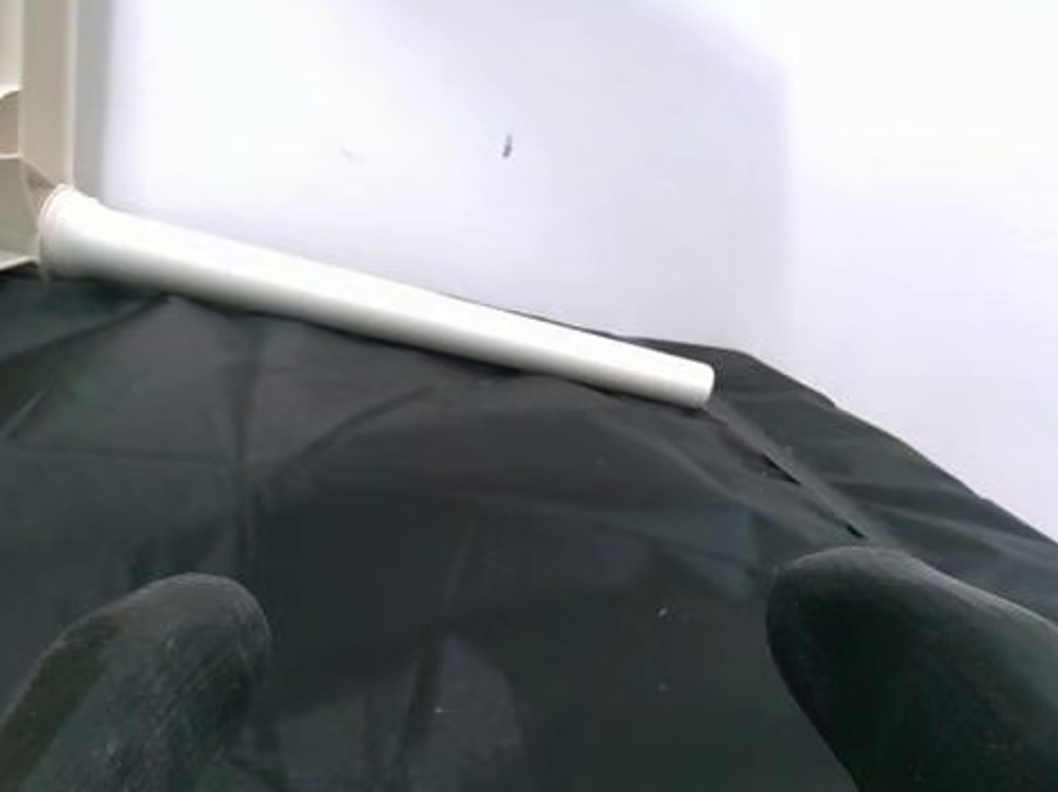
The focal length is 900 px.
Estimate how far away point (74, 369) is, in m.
0.361
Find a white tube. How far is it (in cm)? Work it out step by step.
Location: (85, 238)
Edge pixels: (37, 223), (700, 407)
Apparent size = sqrt((700 - 37)**2 + (407 - 223)**2) = 688 px
True size ~ 36.6 cm
Distance from the camera = focal length * true size / apparent size = 900 * 36.6 / 688 = 47.9 cm
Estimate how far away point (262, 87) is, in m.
0.517
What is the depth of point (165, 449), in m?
0.310
